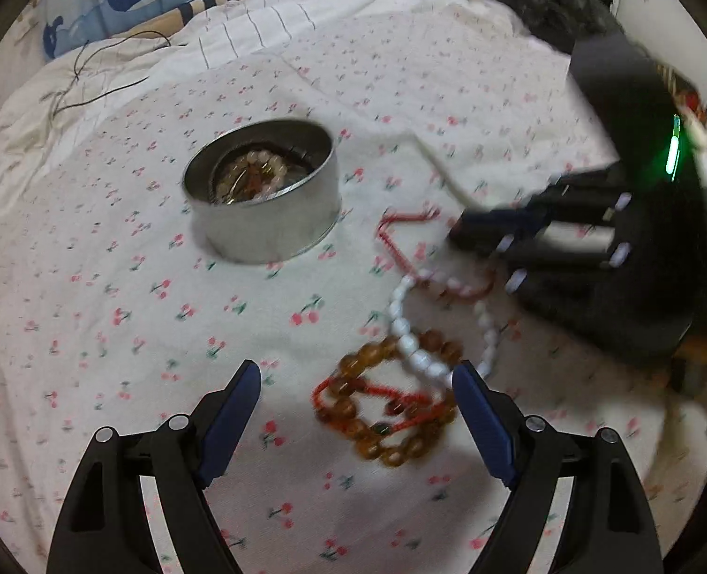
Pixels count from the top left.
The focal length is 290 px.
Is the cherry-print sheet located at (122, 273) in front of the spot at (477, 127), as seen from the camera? yep
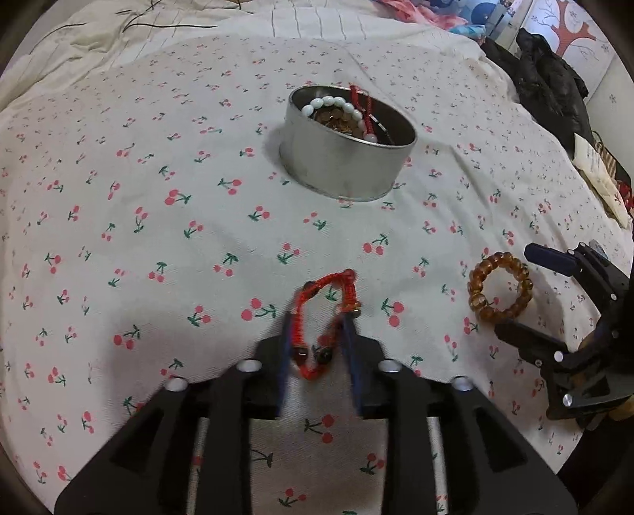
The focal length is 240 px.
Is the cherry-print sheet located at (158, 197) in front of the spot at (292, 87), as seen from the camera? yep
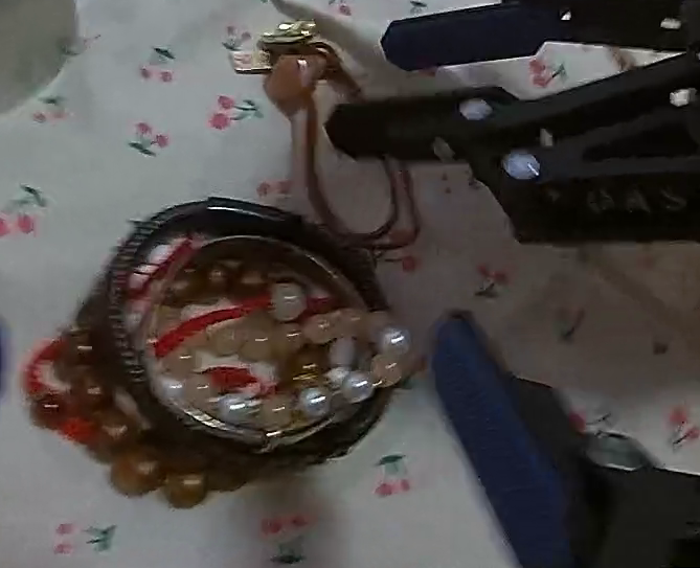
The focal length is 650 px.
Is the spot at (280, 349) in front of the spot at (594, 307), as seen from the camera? yep
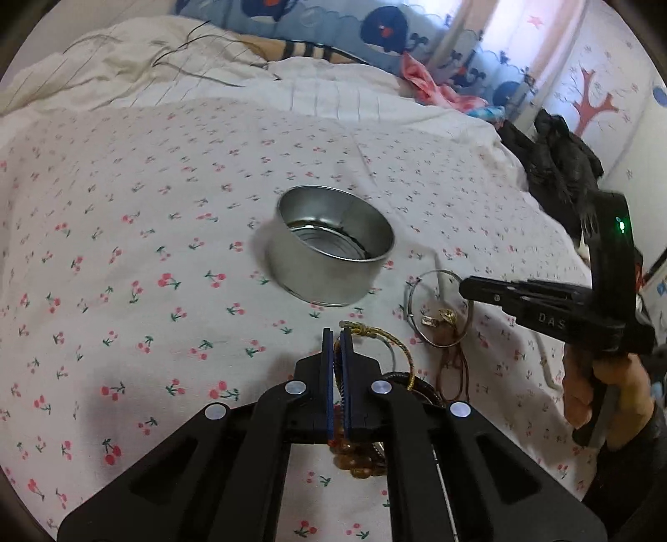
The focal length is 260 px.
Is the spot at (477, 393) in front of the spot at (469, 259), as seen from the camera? yep
